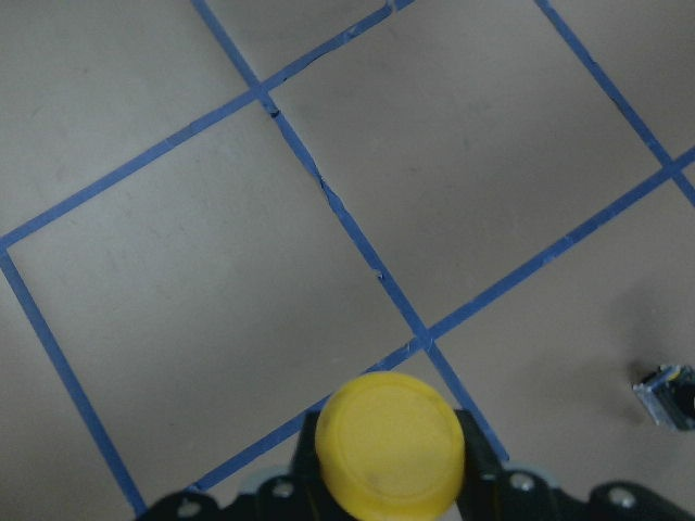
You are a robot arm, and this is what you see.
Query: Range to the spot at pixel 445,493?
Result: Looks like 5.0 in.
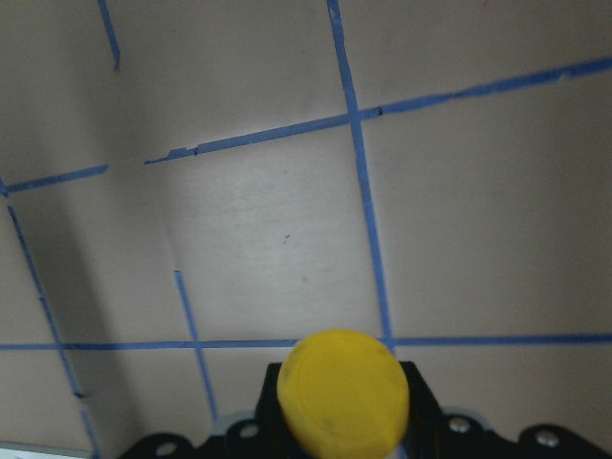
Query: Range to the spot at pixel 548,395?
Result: Looks like 17.0 in.
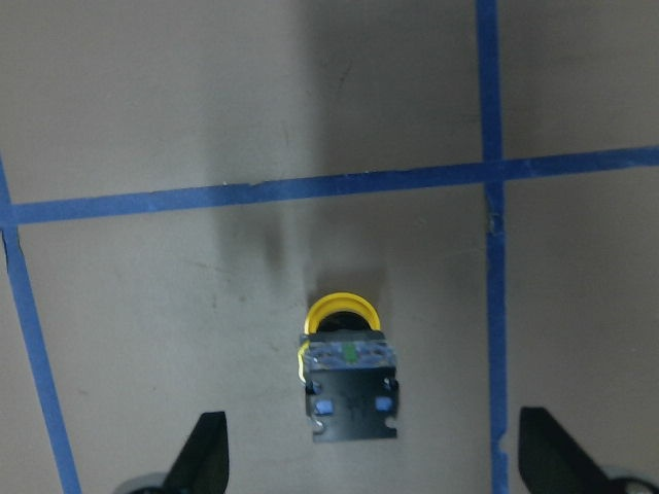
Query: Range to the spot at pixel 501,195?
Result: Looks like 9.4 in.
